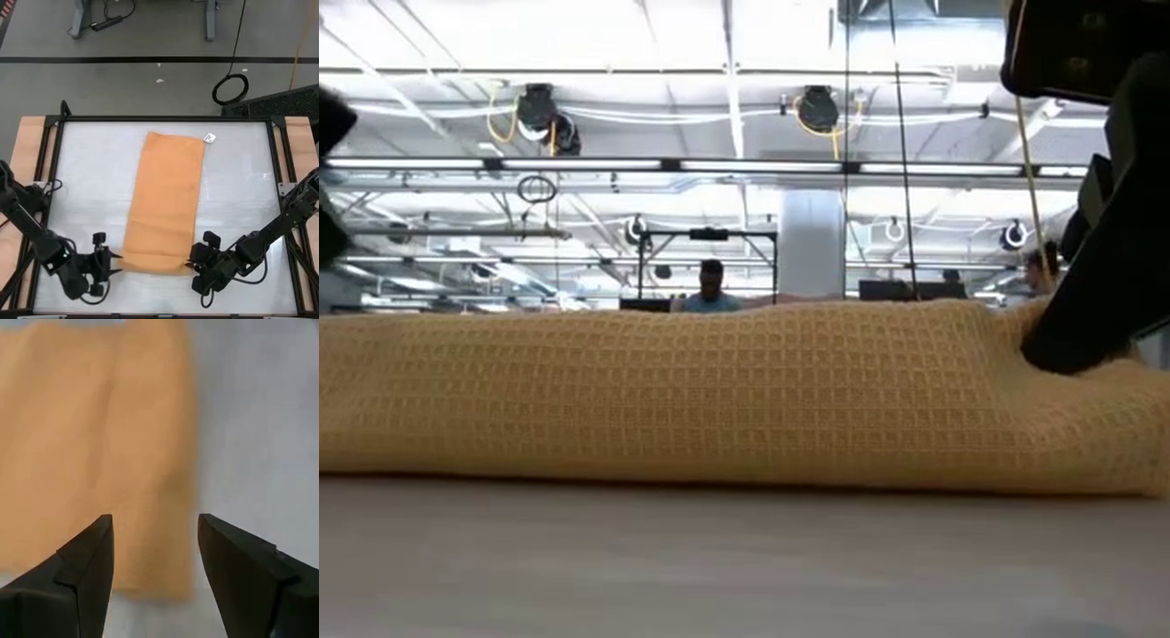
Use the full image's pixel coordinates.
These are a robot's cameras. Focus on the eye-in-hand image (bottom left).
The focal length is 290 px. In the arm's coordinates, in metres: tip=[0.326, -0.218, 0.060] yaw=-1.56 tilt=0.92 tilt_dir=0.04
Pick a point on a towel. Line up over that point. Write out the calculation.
Towel: at (20, 434)
Where the gripper would land: (151, 574)
Offset right in the picture ~ -0.098 m
Offset up in the picture ~ 0.110 m
Picture right, in the arm's axes = (cos(yaw), sin(yaw)) = (cos(-1.56), sin(-1.56)) = (0.011, -1.000)
Picture up, in the arm's axes = (-sin(yaw), cos(yaw)) = (1.000, 0.011)
Move = offset right * picture right + offset up * picture up = -0.098 * (0.011, -1.000) + 0.110 * (1.000, 0.011) = (0.109, 0.099) m
New position = tip + move = (0.326, -0.218) + (0.109, 0.099) = (0.435, -0.119) m
Length of the move = sqrt(0.109**2 + 0.099**2) = 0.147 m
Lined up already (within 0.02 m)? 0.147 >= 0.02, so no
